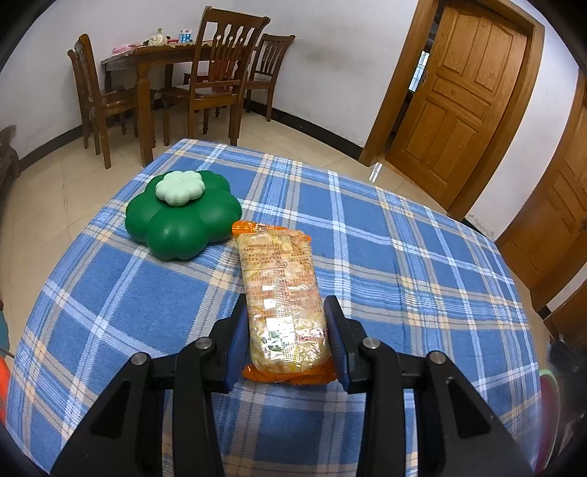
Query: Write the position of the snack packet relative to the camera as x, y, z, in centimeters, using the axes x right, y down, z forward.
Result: (-0.1, 4.2, 10.0)
